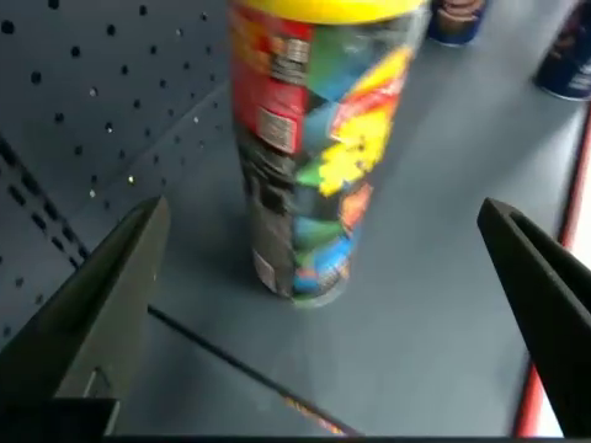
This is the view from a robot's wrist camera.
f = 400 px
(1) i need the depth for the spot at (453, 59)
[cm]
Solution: 47.1 centimetres
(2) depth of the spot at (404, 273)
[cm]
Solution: 29.7 centimetres
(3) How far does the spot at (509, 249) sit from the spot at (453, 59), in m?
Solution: 0.427 metres
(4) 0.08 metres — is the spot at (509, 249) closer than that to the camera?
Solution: No
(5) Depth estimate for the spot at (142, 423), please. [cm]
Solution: 23.4 centimetres
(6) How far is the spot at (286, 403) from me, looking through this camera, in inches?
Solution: 9.6 inches
